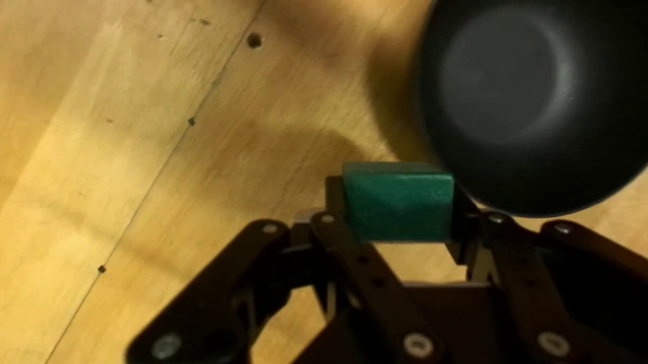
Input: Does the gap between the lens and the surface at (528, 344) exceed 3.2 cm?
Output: yes
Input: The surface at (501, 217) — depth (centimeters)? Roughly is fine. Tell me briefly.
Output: The surface at (501, 217) sits 13 cm from the camera.
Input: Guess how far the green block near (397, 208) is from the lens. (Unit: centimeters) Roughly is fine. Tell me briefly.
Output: From the viewpoint of this photo, the green block near (397, 208) is 15 cm away.
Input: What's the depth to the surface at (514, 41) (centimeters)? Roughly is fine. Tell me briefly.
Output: The distance from the camera to the surface at (514, 41) is 30 cm.
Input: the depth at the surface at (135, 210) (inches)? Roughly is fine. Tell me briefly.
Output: From the viewpoint of this photo, the surface at (135, 210) is 12 in away.
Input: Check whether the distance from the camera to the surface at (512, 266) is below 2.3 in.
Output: no
